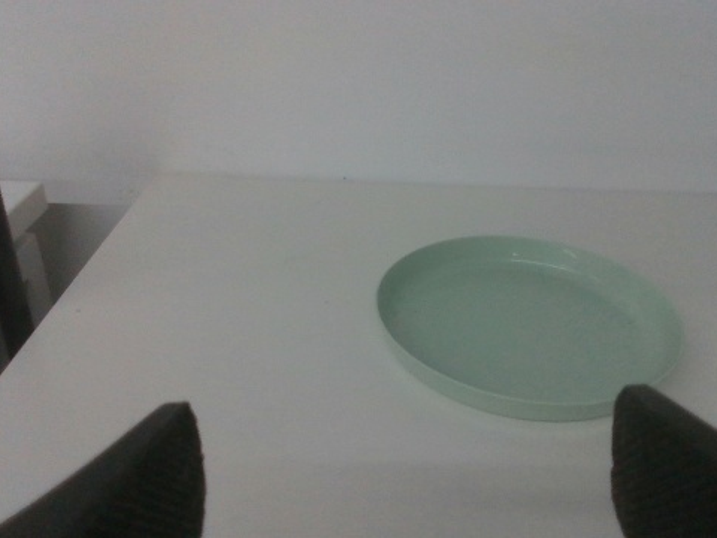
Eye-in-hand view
Find the distance between pixel (18, 275) and the camera.
Answer:
16.7 inches
does pixel (33, 88) exceed 10 inches in distance from the camera
(yes/no)
Answer:
Yes
Is pixel (448, 275) located more distant from the camera compared to pixel (357, 422)? (yes/no)
Answer:
Yes
What depth does the camera see pixel (81, 498) at?
Answer:
3.4 inches
Guess how far pixel (144, 278) is from the lens.
Answer:
18.4 inches
What depth does the camera see pixel (141, 284) at?
Answer:
18.1 inches
Tell me how far it is between pixel (357, 422) and pixel (33, 88).
Answer:
17.4 inches
